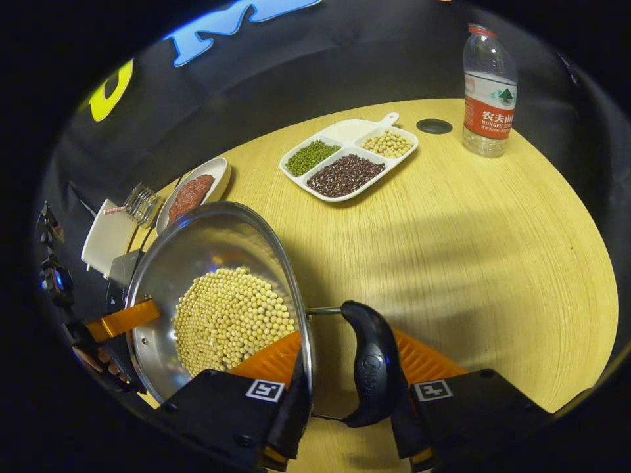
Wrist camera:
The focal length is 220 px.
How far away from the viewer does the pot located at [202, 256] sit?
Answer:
It's about 23.4 centimeters away.
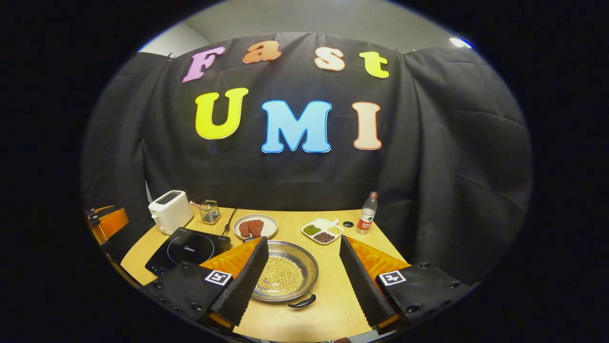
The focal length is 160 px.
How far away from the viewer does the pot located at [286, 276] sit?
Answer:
It's about 38.7 centimeters away.
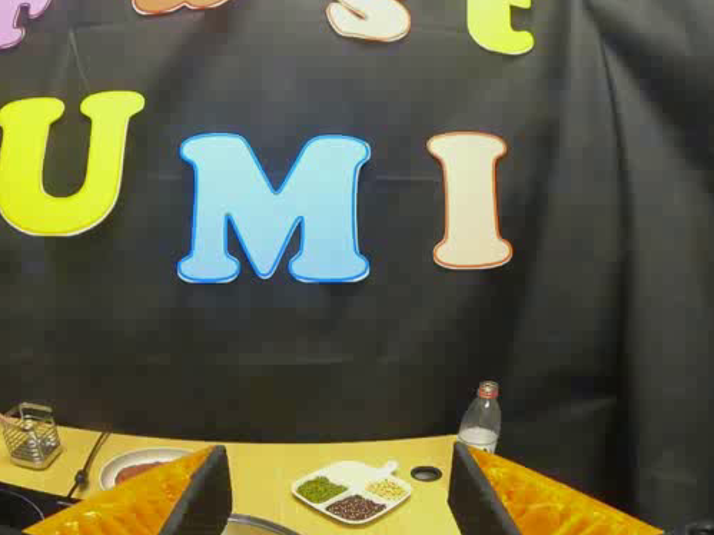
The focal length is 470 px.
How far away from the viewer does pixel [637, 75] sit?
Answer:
It's about 79.1 centimeters away.
